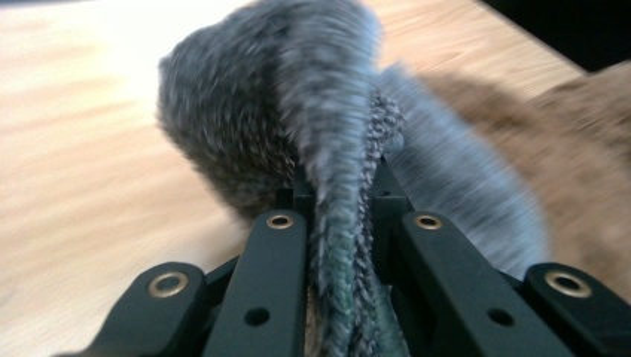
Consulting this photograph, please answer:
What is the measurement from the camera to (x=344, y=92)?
0.087m

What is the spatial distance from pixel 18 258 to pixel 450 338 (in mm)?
232

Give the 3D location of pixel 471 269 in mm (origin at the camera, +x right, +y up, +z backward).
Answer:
(29, -17, -61)

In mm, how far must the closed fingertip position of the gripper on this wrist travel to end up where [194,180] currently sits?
154

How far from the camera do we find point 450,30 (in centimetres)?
43.4

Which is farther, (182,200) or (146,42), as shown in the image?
(146,42)

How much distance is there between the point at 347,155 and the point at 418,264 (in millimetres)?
31

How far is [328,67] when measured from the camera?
88 millimetres

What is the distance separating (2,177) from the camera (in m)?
0.208

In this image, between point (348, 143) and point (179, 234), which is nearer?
point (348, 143)

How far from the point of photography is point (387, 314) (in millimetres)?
77

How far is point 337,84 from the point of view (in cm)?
8.7

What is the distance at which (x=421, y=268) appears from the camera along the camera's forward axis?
0.064 meters

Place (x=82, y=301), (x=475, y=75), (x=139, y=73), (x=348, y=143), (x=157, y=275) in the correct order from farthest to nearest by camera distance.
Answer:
(x=475, y=75)
(x=139, y=73)
(x=82, y=301)
(x=348, y=143)
(x=157, y=275)

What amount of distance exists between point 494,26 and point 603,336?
535mm

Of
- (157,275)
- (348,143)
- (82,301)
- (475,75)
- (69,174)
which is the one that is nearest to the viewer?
(157,275)

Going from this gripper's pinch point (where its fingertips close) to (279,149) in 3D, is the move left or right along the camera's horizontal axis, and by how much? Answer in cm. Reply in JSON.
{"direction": "left", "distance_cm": 2.2}

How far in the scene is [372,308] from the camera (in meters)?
0.076

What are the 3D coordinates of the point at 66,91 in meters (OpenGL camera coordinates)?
(-0.201, 0.071, -0.259)

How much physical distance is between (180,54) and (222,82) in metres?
0.021

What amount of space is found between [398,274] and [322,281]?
19 mm

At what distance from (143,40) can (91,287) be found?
23.9cm

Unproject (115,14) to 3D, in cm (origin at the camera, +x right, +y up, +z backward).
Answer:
(-20.5, 16.9, -32.8)

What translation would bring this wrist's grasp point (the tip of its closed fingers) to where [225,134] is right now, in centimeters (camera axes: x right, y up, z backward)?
(-4.2, 1.8, -0.3)

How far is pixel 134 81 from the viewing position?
0.279 metres

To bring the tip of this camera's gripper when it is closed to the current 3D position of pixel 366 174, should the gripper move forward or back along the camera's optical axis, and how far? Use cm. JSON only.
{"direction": "back", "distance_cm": 2.5}
